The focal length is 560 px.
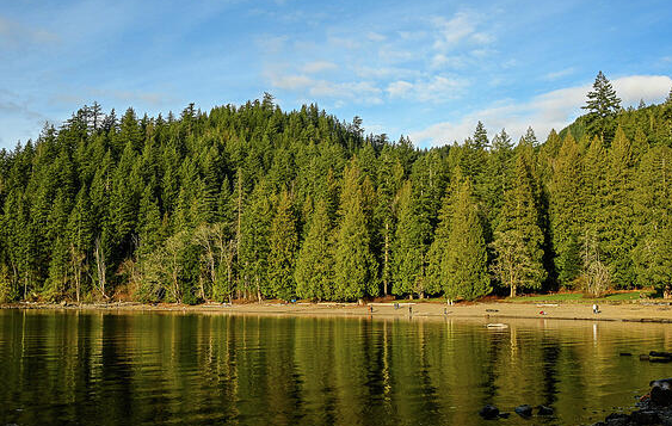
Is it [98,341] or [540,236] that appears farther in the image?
[540,236]

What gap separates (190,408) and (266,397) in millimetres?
2967

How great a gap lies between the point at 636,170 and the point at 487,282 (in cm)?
2476

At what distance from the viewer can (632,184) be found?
239 feet

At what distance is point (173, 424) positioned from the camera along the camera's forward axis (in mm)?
16726

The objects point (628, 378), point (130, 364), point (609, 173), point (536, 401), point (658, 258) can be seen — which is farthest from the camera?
point (609, 173)

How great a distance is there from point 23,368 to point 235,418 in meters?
17.0

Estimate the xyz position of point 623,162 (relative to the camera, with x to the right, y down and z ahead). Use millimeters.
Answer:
(38212, -6617, 74859)

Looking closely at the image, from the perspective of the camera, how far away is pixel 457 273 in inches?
3059

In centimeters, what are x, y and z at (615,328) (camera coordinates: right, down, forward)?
(2289, 951, 4602)

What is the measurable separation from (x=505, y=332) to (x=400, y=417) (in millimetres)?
30589

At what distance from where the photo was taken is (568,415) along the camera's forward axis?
16857 millimetres

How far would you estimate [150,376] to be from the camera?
2589 centimetres

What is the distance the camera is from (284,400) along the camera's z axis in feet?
66.5

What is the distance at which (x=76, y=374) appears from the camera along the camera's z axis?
87.0 ft

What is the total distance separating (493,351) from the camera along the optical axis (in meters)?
32.6

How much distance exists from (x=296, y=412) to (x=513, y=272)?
2495 inches

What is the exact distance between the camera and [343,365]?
93.1ft

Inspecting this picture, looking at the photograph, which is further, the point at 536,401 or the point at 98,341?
the point at 98,341

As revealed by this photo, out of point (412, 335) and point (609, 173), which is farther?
point (609, 173)

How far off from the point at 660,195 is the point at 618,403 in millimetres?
58101

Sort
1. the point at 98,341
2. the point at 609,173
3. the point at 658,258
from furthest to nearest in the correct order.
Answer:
the point at 609,173, the point at 658,258, the point at 98,341

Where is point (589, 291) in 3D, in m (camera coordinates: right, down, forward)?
(32.13, 10.04, 71.35)
